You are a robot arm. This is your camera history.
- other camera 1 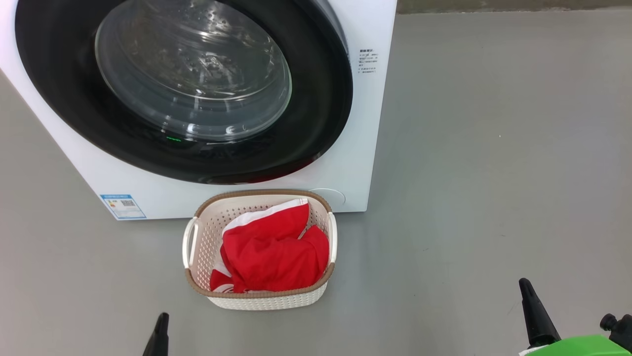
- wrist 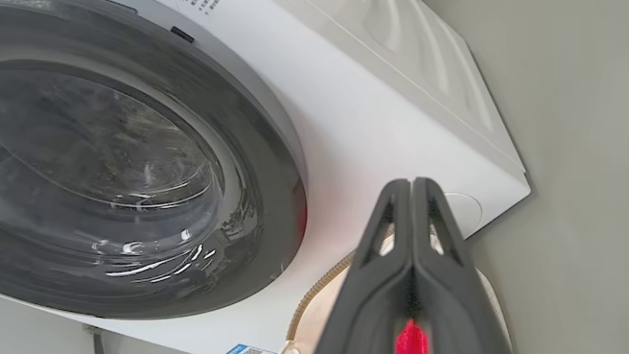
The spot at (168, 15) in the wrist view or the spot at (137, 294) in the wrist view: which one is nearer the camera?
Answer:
The spot at (168, 15) in the wrist view
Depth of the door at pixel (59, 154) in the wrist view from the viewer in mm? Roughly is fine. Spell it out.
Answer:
Six hundred nineteen millimetres
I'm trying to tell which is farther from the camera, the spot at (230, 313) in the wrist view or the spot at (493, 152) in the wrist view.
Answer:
The spot at (230, 313) in the wrist view
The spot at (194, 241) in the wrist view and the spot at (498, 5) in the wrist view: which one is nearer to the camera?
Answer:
The spot at (194, 241) in the wrist view
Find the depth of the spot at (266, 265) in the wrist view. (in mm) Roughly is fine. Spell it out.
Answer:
Six hundred twenty-three millimetres
